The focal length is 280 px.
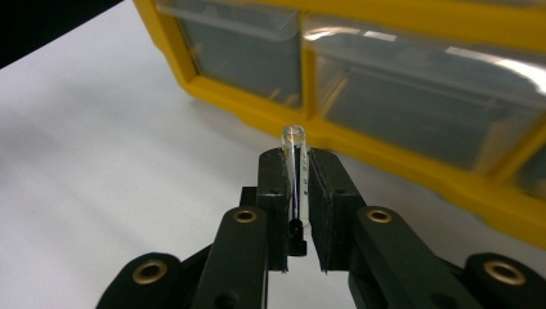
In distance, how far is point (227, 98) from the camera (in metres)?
0.24

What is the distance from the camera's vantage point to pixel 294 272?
168 millimetres

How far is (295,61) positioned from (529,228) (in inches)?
6.40

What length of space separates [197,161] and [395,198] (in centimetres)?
15.3

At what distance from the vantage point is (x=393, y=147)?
185mm

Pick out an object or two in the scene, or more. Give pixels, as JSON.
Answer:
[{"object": "small clear tube", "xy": [294, 165]}]

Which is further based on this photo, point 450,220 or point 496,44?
point 450,220

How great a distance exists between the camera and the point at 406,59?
0.412 feet

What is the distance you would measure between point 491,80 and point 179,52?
215 mm

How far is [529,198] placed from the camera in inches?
6.00

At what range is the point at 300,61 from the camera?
17.6 centimetres

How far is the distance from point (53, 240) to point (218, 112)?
161 millimetres

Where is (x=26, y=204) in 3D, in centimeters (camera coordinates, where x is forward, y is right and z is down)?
(22.5, -20.0, 4.0)

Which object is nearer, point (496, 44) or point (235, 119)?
point (496, 44)

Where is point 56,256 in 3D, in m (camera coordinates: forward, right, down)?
(0.194, -0.151, 0.072)

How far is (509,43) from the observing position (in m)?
0.10

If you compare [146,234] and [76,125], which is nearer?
[146,234]

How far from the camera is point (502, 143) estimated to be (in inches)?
5.62
